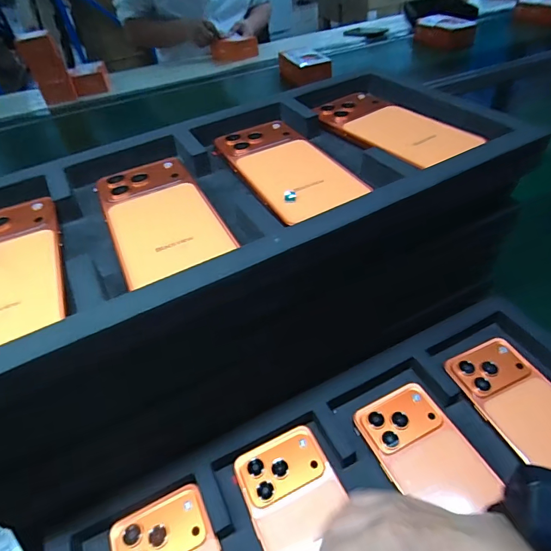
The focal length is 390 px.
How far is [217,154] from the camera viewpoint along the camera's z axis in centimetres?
37.3

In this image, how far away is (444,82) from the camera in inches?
41.21

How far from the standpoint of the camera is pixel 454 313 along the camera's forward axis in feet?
1.365

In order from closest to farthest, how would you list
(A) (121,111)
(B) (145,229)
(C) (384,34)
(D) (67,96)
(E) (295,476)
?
1. (B) (145,229)
2. (E) (295,476)
3. (D) (67,96)
4. (C) (384,34)
5. (A) (121,111)

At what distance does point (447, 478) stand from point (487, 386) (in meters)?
0.100

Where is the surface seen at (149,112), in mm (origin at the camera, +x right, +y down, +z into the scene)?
(-477, -617, 1478)

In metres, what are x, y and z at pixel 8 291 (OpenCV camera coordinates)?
(-0.170, 0.010, 0.250)

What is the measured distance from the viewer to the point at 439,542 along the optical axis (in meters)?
0.228

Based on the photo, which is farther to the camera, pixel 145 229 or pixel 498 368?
pixel 498 368

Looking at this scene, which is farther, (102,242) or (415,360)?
(415,360)

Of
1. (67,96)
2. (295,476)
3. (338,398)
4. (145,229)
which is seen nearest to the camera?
(145,229)

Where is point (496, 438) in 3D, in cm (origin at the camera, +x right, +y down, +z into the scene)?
(19.5, 14.4, 34.4)

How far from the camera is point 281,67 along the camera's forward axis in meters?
1.112

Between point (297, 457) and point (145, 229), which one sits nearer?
point (145, 229)

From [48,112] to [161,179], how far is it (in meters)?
1.066

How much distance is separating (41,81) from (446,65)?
1203mm

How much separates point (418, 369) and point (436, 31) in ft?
3.860

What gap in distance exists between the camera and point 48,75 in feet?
3.676

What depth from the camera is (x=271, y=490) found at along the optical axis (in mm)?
324

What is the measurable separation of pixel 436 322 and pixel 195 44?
137.4 cm

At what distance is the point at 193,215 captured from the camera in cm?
28.9

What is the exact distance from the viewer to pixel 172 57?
147.7cm

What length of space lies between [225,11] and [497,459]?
1.583 m
